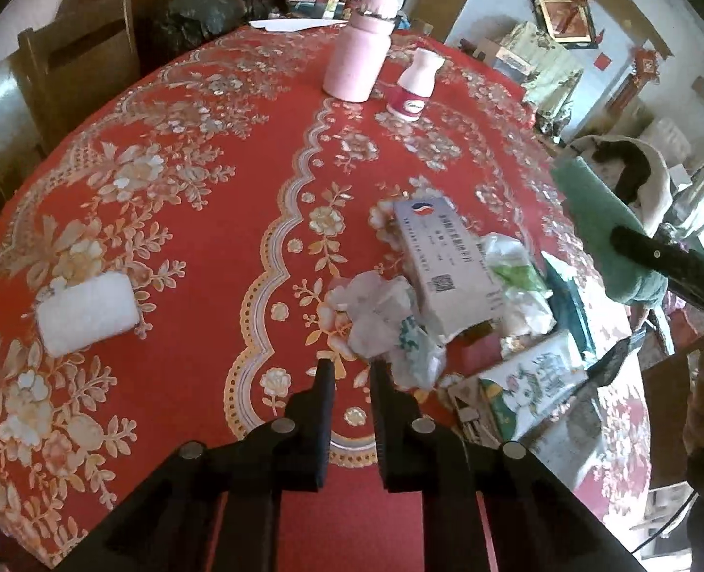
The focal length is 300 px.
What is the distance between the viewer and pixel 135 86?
0.28 metres

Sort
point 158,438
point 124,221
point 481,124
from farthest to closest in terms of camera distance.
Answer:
1. point 481,124
2. point 124,221
3. point 158,438

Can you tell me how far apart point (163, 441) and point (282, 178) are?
21.5 centimetres

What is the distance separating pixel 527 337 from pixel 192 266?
0.25 meters

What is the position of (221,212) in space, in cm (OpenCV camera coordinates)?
(-9.7, -5.5, 20.4)

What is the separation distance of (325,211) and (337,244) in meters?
0.03

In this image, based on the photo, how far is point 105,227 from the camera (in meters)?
0.17

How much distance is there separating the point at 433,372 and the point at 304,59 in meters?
0.56

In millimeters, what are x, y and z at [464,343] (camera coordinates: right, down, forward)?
(83, 42, 207)

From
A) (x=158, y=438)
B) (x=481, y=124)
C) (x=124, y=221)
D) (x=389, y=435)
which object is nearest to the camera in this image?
(x=389, y=435)

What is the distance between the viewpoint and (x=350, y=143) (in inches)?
11.79

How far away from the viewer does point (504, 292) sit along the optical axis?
186mm

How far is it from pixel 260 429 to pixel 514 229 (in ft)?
1.13

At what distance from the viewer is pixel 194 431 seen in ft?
0.42

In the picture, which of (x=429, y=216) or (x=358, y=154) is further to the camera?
(x=358, y=154)

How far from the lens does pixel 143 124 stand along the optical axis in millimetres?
235

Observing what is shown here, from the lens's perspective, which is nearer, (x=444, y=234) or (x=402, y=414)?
(x=402, y=414)

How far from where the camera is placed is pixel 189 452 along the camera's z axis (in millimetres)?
63

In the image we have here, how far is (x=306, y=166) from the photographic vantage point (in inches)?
10.12

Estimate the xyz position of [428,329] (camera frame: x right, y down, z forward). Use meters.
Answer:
(0.043, 0.025, 0.165)

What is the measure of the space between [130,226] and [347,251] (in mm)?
167

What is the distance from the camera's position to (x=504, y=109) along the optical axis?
25.66 inches

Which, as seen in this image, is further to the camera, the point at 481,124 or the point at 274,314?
the point at 481,124
